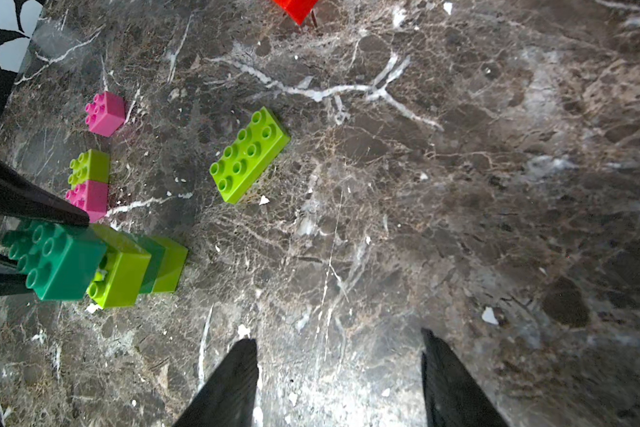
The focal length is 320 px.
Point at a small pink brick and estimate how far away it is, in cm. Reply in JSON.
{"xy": [104, 110], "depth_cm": 33.6}
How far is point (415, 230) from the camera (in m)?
0.171
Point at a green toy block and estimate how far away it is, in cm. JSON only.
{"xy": [261, 140], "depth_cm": 23.0}
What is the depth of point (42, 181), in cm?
41.5
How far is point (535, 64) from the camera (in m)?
0.162
